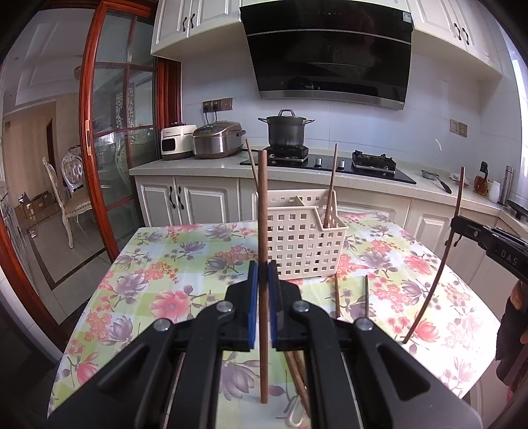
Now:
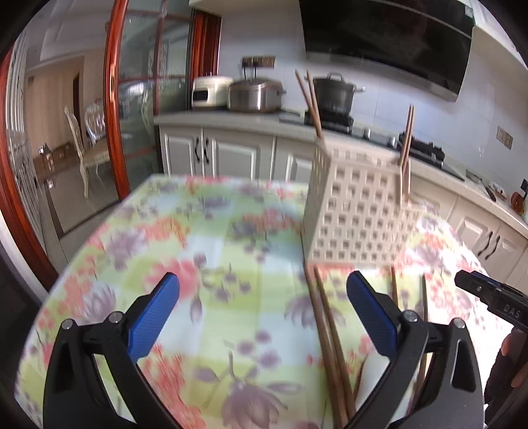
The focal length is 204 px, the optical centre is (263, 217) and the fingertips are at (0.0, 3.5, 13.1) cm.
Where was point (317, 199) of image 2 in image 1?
[262, 236]
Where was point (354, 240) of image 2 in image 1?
[294, 260]
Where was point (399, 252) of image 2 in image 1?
[339, 262]
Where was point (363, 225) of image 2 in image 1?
[297, 249]
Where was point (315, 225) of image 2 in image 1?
[263, 255]
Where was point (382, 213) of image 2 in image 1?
[310, 239]
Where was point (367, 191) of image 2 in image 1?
[292, 226]
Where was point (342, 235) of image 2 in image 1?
[284, 258]
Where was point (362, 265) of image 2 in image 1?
[308, 276]
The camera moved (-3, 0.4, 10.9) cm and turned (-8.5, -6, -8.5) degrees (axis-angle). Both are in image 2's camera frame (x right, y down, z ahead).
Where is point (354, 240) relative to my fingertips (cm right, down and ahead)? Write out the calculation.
In image 1: (294, 260)
Lens distortion: too large to triangulate
Estimated depth ~ 23.0 cm
Right of the camera ~ 11.2 cm
Down from the camera ~ 2.8 cm
Offset = (right, down, depth) - fingertips = (11.2, 2.8, 23.0) - (0.0, 3.5, 13.1) = (11.2, -0.7, 9.9) cm
Between the fingers? no
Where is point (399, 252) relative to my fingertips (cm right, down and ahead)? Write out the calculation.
In image 1: (339, 262)
Lens distortion: too large to triangulate
Estimated depth ~ 23.9 cm
Right of the camera ~ 19.4 cm
Down from the camera ~ 5.0 cm
Offset = (right, down, depth) - fingertips = (19.4, 5.0, 23.9) - (0.0, 3.5, 13.1) = (19.4, 1.5, 10.8) cm
Between the fingers? no
